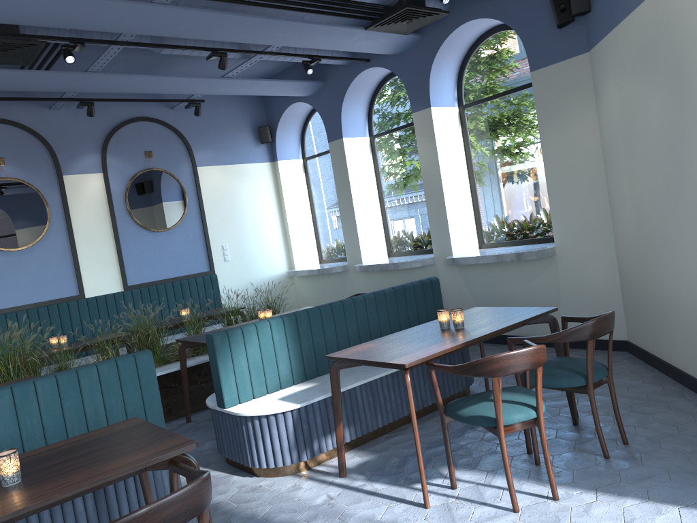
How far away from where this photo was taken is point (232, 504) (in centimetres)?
355

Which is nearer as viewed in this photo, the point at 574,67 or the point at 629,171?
the point at 629,171

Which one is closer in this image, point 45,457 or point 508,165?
point 45,457

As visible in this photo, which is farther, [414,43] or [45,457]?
[414,43]

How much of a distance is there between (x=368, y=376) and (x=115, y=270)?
4754 millimetres

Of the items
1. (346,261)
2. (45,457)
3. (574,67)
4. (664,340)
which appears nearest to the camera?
(45,457)

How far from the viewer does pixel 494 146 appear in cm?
678

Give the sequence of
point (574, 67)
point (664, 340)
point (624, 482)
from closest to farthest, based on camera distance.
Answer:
1. point (624, 482)
2. point (664, 340)
3. point (574, 67)

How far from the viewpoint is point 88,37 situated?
559cm

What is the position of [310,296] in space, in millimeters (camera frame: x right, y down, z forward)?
(-571, 530, 9131)

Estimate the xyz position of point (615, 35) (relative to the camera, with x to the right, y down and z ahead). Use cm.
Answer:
(205, -173, 463)

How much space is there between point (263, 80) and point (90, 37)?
90.8 inches

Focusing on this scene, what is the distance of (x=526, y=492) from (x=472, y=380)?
71.9 inches

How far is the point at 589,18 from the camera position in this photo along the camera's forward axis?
16.9 ft

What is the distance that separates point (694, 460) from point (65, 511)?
321cm

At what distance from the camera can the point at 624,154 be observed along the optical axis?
482 centimetres

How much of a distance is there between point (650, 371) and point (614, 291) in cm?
91

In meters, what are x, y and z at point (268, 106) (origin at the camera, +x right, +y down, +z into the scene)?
(-1.22, -2.36, 9.20)

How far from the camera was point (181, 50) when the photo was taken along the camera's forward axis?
20.3 ft

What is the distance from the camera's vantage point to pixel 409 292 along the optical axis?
5050 millimetres

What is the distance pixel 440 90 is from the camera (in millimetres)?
6845

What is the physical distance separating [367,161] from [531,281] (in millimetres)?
3089

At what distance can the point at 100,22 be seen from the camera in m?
4.71
